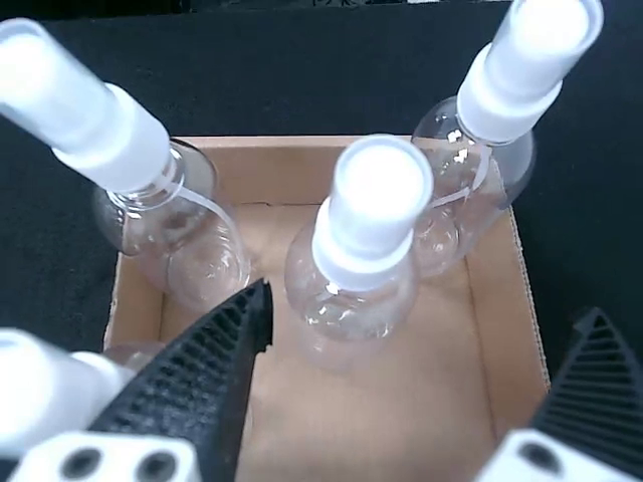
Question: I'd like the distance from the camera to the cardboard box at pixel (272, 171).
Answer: 20.4 cm

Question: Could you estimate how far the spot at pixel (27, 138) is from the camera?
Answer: 26.0 cm

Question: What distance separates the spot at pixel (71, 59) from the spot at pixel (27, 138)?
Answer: 20.4 cm

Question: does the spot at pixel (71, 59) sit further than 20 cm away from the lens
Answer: Nope

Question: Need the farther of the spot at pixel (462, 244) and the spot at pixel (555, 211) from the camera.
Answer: The spot at pixel (555, 211)

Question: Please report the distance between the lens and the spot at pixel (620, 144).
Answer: 24.4 cm

